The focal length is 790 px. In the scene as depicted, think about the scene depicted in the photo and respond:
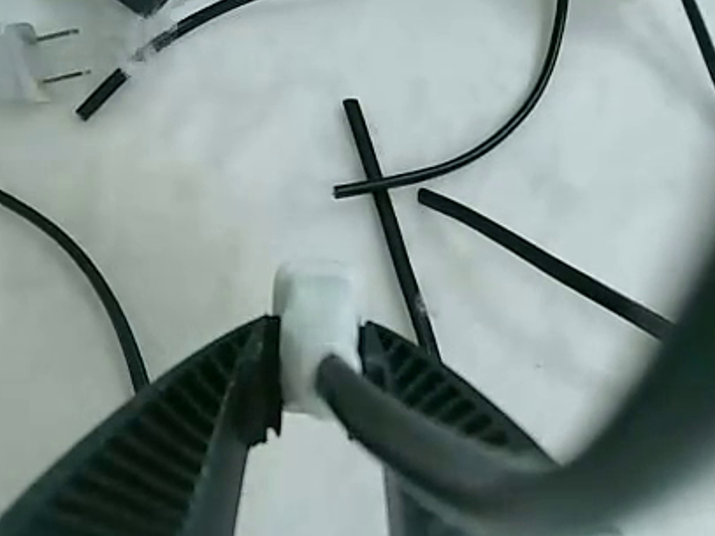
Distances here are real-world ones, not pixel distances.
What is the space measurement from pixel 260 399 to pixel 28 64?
0.552ft

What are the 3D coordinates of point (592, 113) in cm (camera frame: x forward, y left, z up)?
(23.5, -7.0, 4.6)

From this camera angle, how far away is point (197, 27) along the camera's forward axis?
0.246 metres

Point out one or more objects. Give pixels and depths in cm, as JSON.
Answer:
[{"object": "white plug", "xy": [308, 308], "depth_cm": 12.4}]

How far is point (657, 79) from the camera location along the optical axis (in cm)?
23.8

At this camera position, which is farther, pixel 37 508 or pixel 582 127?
pixel 582 127

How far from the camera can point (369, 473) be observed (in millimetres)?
206

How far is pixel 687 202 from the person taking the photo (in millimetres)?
227

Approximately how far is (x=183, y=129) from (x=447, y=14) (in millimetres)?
90

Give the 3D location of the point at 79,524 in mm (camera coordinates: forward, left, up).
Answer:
(84, 29, -26)

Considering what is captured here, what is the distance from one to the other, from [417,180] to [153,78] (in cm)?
8.8

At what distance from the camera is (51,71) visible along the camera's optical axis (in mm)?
241

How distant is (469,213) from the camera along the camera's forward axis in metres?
0.223

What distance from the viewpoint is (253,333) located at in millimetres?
122

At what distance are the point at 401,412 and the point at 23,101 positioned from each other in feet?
0.617

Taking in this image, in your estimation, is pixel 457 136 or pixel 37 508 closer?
pixel 37 508

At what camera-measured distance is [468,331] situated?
21.6 centimetres
